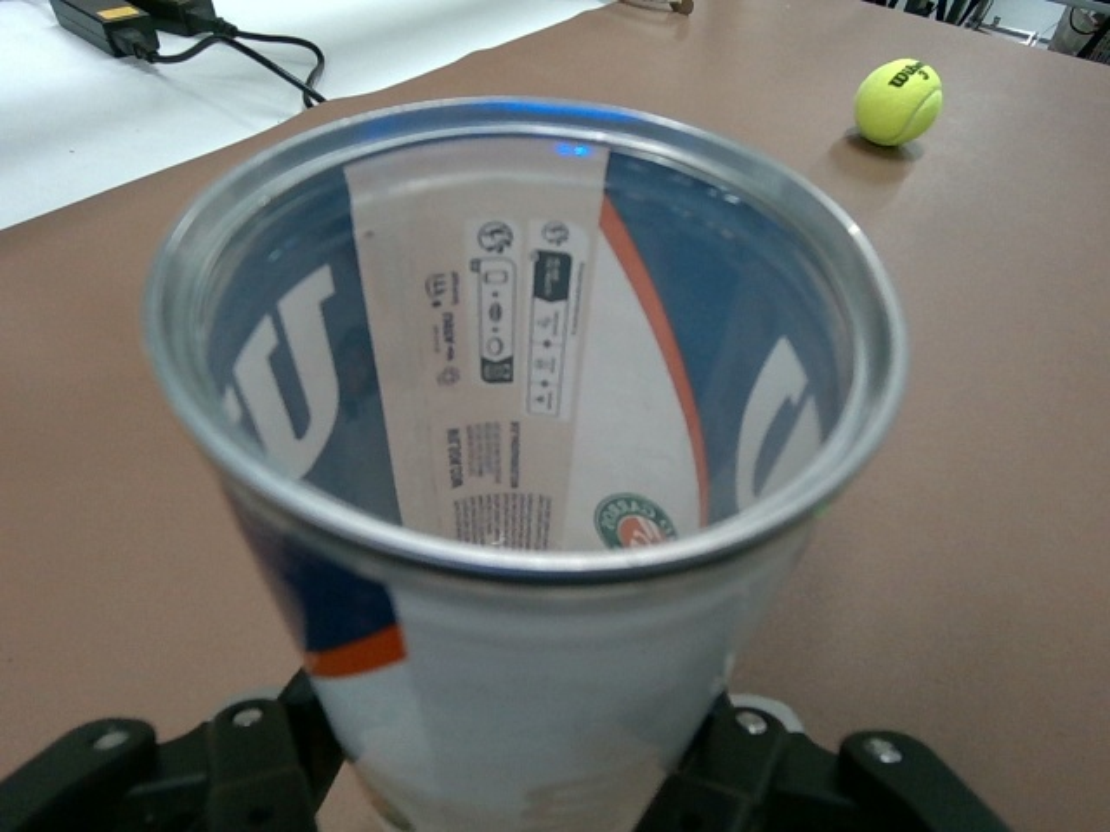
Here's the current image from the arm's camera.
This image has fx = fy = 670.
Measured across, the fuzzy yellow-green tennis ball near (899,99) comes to 6.8 centimeters.
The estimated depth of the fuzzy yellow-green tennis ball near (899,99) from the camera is 56.3 centimeters.
